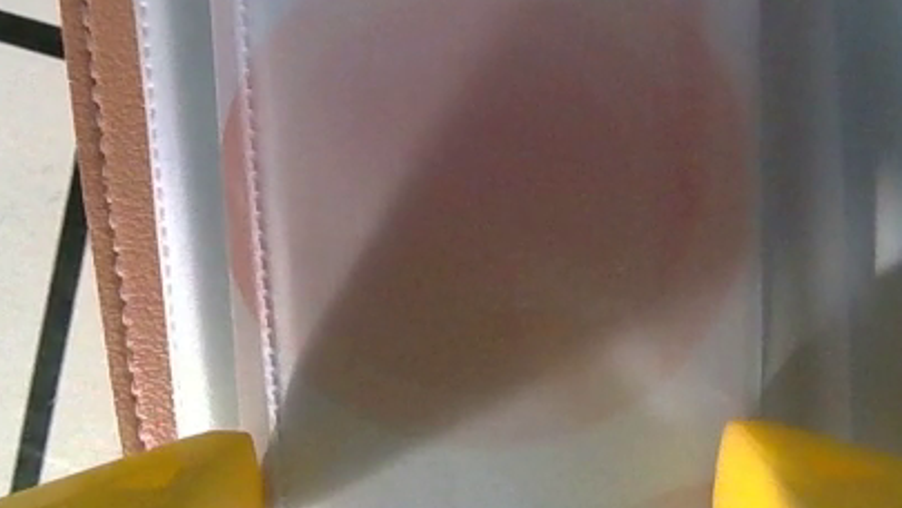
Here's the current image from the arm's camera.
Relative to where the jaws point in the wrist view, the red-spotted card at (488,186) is 3 centimetres up.
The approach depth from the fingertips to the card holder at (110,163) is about 3 centimetres.
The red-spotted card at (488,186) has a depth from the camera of 9 centimetres.
